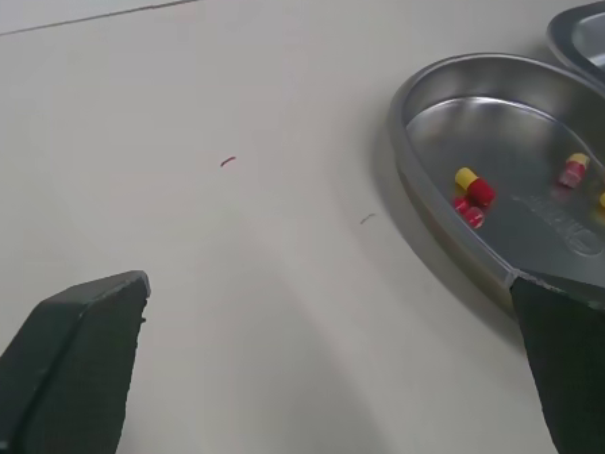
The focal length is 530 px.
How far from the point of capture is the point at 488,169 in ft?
0.762

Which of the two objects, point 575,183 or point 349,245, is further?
point 575,183

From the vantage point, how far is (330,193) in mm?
213

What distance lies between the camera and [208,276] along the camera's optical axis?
0.597 ft

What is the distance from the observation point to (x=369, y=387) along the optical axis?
0.523ft

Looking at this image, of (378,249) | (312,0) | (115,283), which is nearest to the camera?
(115,283)

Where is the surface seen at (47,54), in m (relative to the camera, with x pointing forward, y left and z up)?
(0.266, 0.129, 0.087)

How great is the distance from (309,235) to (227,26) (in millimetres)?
156

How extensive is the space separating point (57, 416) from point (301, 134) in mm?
186

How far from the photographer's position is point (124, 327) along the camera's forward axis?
0.087m

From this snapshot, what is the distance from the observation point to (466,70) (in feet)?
0.836

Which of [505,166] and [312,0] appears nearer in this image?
[505,166]

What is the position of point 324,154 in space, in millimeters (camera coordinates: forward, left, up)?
(228, -9, 30)

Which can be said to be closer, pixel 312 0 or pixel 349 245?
pixel 349 245

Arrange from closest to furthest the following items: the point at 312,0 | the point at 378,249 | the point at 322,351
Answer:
the point at 322,351 < the point at 378,249 < the point at 312,0

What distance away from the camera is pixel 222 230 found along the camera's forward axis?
0.196m

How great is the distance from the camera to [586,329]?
7.6 cm

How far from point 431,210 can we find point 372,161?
0.045m

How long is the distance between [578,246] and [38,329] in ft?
0.651

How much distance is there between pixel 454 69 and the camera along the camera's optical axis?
0.827 ft

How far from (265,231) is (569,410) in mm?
131

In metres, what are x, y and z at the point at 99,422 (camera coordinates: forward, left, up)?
(0.075, 0.029, -0.028)
